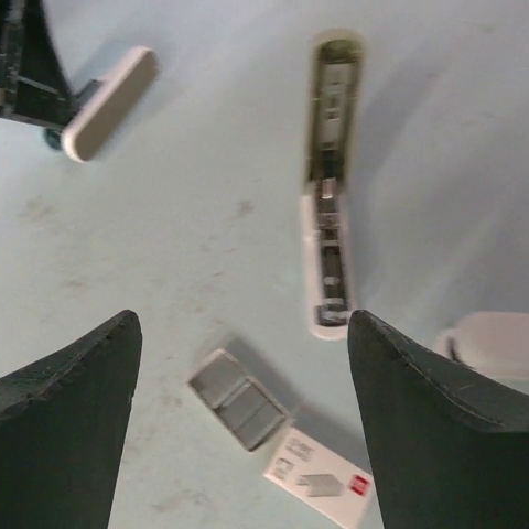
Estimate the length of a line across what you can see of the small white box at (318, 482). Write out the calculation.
Real size ≈ 2.9 cm
Endpoints: (306, 503), (336, 454)
Apparent size = √((336 - 306)² + (503 - 454)²) = 57 px
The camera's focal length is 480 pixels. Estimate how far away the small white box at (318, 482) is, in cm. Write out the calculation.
Distance = focal length × real size / apparent size = 480 × 2.9 / 57 = 24.4 cm
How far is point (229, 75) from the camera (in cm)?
37.9
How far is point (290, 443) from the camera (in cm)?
25.6
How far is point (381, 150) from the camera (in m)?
0.347
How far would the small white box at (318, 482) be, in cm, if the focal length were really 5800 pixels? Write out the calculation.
Distance = focal length × real size / apparent size = 5800 × 2.9 / 57 = 295.1 cm
